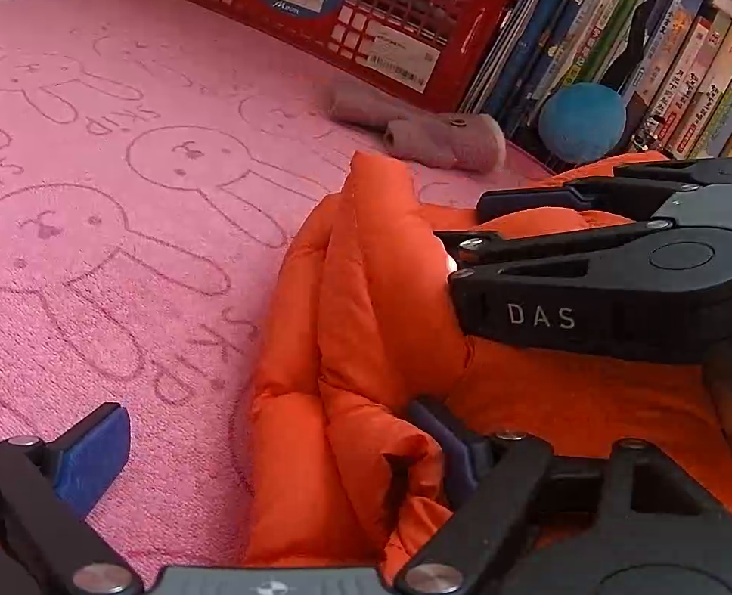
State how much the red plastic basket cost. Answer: Can't tell from the photo.
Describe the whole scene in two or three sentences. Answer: A puffy orange item, which looks like a padded jacket, lies on a pink surface printed with rabbit drawings, with black gripper parts around and over it. Behind it are a red plastic basket, a row of books, a round blue object and a dusty-pink soft item.
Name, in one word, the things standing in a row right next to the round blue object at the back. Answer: Books
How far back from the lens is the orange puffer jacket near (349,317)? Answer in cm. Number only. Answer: 15.9
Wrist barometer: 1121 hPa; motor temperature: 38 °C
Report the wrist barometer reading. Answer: The wrist barometer reads 1121 hPa.
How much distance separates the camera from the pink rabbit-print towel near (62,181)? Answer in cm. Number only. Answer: 22.4
